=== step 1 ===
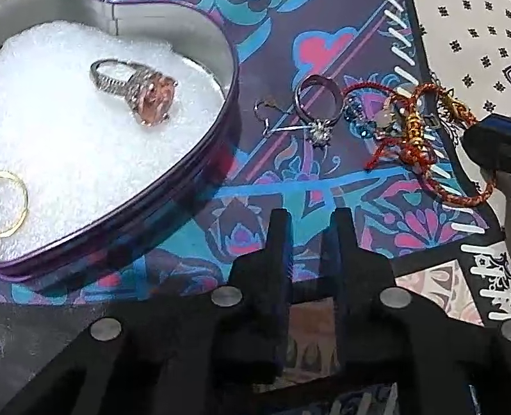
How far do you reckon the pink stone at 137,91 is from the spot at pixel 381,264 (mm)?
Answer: As the crow flies, the pink stone at 137,91 to the spot at pixel 381,264 is 81 millimetres.
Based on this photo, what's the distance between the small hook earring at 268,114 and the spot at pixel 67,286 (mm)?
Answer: The distance separating the small hook earring at 268,114 and the spot at pixel 67,286 is roughly 97 millimetres.
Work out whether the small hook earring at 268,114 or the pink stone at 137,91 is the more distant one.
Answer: Between the small hook earring at 268,114 and the pink stone at 137,91, the object deeper in the scene is the small hook earring.
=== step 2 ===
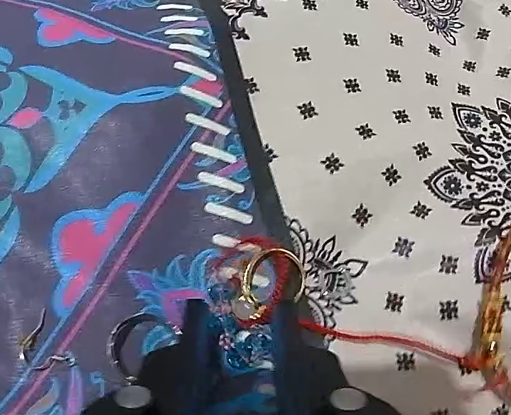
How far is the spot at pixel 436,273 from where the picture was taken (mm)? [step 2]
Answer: The camera sees the spot at pixel 436,273 at a depth of 132 millimetres.
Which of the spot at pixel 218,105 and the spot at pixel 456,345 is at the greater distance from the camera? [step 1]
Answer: Comparing how far the spot at pixel 218,105 and the spot at pixel 456,345 are from the camera, the farther is the spot at pixel 218,105.
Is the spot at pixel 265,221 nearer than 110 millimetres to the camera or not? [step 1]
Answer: No.
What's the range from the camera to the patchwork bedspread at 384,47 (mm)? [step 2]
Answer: Relative to the camera, the patchwork bedspread at 384,47 sits at a depth of 168 millimetres.
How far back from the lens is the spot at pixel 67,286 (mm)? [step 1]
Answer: The distance between the lens and the spot at pixel 67,286 is 113 millimetres.
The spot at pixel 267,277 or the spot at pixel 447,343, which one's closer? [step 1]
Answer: Between the spot at pixel 447,343 and the spot at pixel 267,277, the one more in the foreground is the spot at pixel 447,343.
